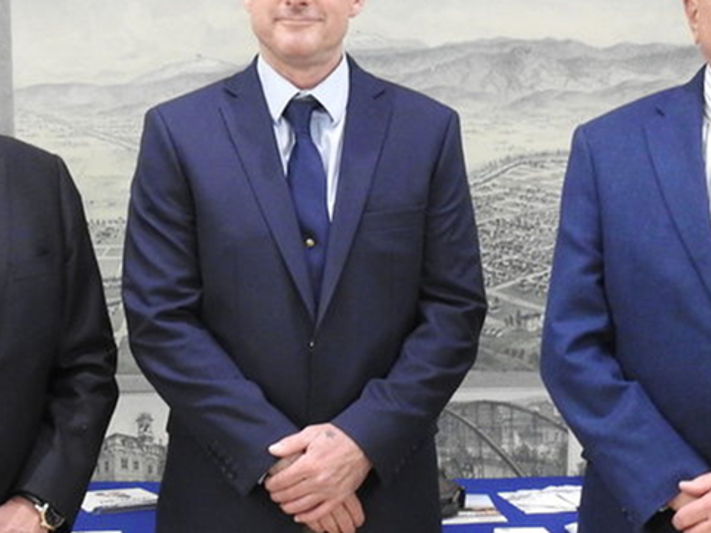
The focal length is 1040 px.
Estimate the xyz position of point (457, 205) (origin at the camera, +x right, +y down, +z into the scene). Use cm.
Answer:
(19, -12, 202)

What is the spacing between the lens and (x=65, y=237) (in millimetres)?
1968

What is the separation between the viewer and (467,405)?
3074mm

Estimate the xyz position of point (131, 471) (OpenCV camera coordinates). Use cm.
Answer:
(-65, 59, 303)

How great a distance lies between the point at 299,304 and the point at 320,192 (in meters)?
0.21

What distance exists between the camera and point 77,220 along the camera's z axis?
6.61 ft

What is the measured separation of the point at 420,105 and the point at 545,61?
1071 millimetres

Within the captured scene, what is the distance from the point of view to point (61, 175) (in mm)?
2012

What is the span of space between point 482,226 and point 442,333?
44.1 inches

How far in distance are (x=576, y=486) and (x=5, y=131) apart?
6.24 ft

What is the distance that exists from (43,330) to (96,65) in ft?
3.98

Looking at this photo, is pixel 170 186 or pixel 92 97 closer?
pixel 170 186

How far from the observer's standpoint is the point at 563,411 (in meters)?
1.86

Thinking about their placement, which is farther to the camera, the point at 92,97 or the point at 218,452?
the point at 92,97

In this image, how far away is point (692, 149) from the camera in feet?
5.87

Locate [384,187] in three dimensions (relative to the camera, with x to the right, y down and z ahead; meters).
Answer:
(0.05, -0.15, 1.93)

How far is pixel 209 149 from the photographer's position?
1.92m

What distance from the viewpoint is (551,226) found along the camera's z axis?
10.0 feet

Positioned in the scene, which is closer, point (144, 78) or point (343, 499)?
point (343, 499)

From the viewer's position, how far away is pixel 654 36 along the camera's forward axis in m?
2.99

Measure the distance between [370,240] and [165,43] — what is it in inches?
49.8
